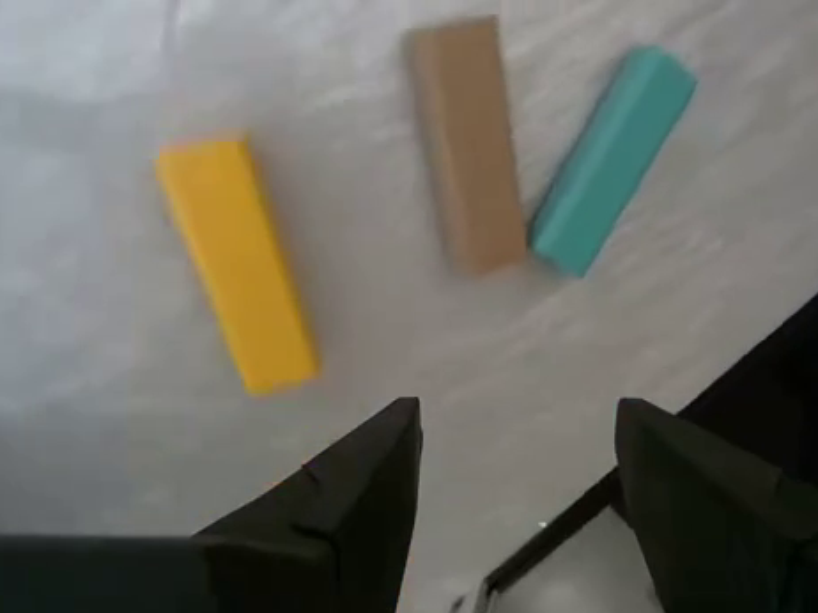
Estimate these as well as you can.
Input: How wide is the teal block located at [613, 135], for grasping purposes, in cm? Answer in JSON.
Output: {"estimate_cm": 2.6}
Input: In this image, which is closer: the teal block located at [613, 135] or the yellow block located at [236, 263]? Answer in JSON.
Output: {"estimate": "yellow block"}
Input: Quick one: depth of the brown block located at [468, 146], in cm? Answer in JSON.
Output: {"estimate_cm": 17.1}
